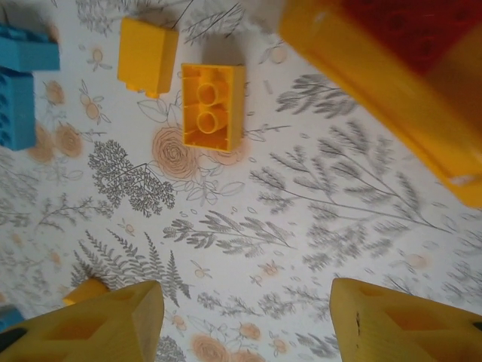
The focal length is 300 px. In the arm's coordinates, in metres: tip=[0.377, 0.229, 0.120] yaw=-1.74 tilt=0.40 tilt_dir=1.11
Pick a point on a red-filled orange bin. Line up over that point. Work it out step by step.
Red-filled orange bin: pixel (380, 79)
Spot straight below the gripper: (307, 186)
Offset right in the image ≈ 0.034 m
Offset up in the image ≈ 0.064 m
Image right, in the arm's axes = (cos(yaw), sin(yaw)) = (cos(-1.74), sin(-1.74)) = (-0.168, -0.986)
Image up, in the arm's axes = (-sin(yaw), cos(yaw)) = (0.986, -0.168)
Move = offset right · image right + offset up · image up = 0.034 · (-0.168, -0.986) + 0.064 · (0.986, -0.168) = (0.057, -0.044) m
Target = tip + move = (0.377, 0.229) + (0.057, -0.044) = (0.434, 0.185) m
Length of the move = √(0.057² + (-0.044)²) = 0.072 m
Already lined up (within 0.02 m)? 0.072 ≥ 0.02, so no
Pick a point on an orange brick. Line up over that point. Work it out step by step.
Orange brick: pixel (212, 105)
Spot straight below the gripper: (307, 186)
Offset right in the image ≈ -0.053 m
Offset up in the image ≈ 0.050 m
Image right, in the arm's axes = (cos(yaw), sin(yaw)) = (cos(-1.74), sin(-1.74)) = (-0.168, -0.986)
Image up, in the arm's axes = (-sin(yaw), cos(yaw)) = (0.986, -0.168)
Move = offset right · image right + offset up · image up = -0.053 · (-0.168, -0.986) + 0.050 · (0.986, -0.168) = (0.058, 0.044) m
Target = tip + move = (0.377, 0.229) + (0.058, 0.044) = (0.435, 0.273) m
Length of the move = √(0.058² + 0.044²) = 0.073 m
Already lined up (within 0.02 m)? 0.073 ≥ 0.02, so no
